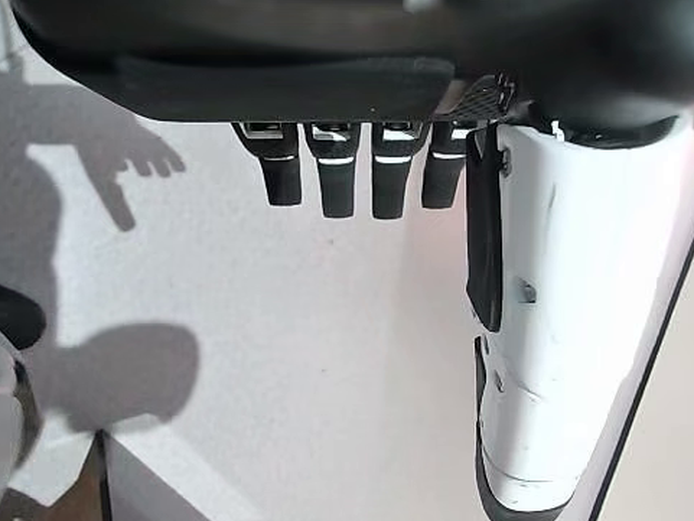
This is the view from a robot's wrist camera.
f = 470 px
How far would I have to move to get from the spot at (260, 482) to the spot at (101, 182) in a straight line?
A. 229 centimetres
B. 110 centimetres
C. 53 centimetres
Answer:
C.
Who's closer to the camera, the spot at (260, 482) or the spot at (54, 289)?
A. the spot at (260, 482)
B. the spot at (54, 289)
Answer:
B.
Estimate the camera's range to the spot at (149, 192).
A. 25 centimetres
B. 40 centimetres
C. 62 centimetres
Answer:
C.
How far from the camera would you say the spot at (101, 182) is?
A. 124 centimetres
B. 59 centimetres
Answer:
B.
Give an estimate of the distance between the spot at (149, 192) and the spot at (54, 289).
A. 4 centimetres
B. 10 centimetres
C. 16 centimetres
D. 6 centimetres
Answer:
C.
